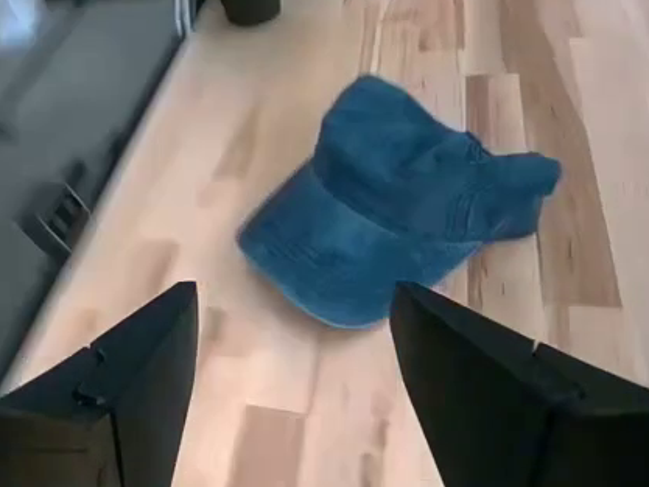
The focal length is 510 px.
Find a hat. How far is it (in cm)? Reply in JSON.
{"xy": [402, 199], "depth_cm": 32.7}
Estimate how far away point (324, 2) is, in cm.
60.1
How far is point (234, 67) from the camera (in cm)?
56.4
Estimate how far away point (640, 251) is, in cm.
32.3
